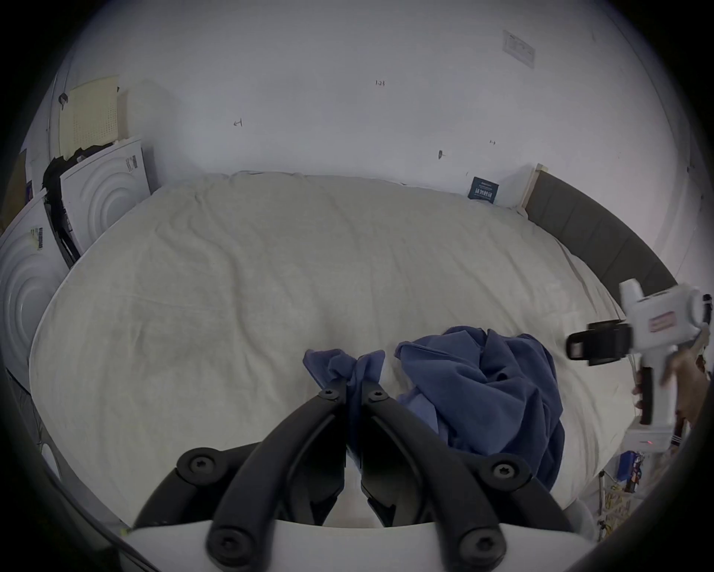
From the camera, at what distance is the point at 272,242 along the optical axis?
1.307 ft

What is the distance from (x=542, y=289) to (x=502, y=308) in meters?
0.209

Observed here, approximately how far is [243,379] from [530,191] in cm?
142.7

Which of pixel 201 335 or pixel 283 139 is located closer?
pixel 201 335

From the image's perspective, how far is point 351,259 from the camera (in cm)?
39.1

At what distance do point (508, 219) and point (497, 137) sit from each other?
0.456 meters

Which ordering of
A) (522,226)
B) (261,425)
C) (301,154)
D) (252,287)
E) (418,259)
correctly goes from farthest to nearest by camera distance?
(301,154) → (522,226) → (418,259) → (252,287) → (261,425)

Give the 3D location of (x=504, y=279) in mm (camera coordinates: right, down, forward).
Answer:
(339, -17, 412)

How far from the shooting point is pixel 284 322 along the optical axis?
0.270 meters

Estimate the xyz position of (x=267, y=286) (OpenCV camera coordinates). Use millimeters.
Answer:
(-139, 0, 311)

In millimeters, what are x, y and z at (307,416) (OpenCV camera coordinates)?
(-19, 50, 70)

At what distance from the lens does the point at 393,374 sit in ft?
0.786

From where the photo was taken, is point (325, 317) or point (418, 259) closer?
point (325, 317)

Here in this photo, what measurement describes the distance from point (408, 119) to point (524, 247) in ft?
2.382

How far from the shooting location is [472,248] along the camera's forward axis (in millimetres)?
492

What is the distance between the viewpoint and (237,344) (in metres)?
0.234

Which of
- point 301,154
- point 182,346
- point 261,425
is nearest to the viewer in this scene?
point 261,425

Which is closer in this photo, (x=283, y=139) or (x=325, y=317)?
(x=325, y=317)

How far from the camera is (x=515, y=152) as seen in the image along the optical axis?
2.543 ft

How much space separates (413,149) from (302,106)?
0.546 metres

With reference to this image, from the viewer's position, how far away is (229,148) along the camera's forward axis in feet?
2.548

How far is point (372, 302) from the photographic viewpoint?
12.60 inches

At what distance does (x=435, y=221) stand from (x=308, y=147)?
68.6 centimetres
